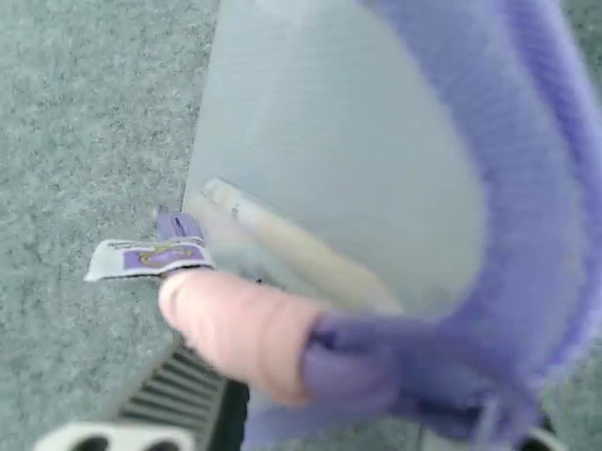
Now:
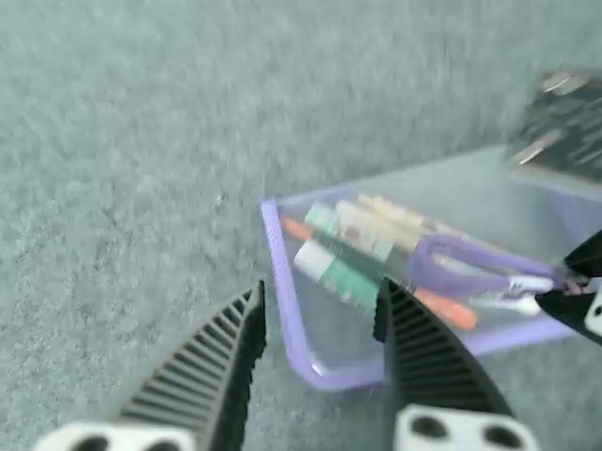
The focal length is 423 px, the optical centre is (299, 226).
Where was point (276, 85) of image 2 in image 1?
[206, 78]
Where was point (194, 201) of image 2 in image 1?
[128, 219]
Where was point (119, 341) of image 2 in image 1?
[61, 393]
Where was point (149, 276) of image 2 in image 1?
[85, 313]
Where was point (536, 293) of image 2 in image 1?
moved
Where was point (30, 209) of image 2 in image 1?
out of view
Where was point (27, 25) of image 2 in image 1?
out of view
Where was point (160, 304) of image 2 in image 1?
[102, 344]
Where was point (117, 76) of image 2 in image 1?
[26, 93]
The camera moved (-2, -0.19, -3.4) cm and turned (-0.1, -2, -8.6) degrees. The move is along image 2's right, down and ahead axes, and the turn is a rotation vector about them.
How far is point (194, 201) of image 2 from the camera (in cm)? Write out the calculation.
In image 1: (128, 219)
Lens distortion: small
Corrected for the turn = (128, 219) rotated by (0.1, 2, 8.6) degrees = (148, 194)
Shift in x = 148 - 194 = -46 px
Pixels from centre = 148 - 299 = -151 px
Depth = (focal length · move right - pixels from centre · move ahead) / shift = (423 · (-2) - (-151) · (-3.4)) / (-46) = (-846 - 513.4) / (-46) = -1359.4 / (-46) = 29.6 cm
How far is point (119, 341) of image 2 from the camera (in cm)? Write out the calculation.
In image 1: (61, 393)
Lens distortion: small
Corrected for the turn = (61, 393) rotated by (0.1, 2, 8.6) degrees = (59, 353)
Shift in x = 59 - 119 = -60 px
Pixels from centre = 59 - 299 = -240 px
Depth = (focal length · move right - pixels from centre · move ahead) / shift = (423 · (-2) - (-240) · (-3.4)) / (-60) = (-846 - 816) / (-60) = -1662 / (-60) = 27.7 cm
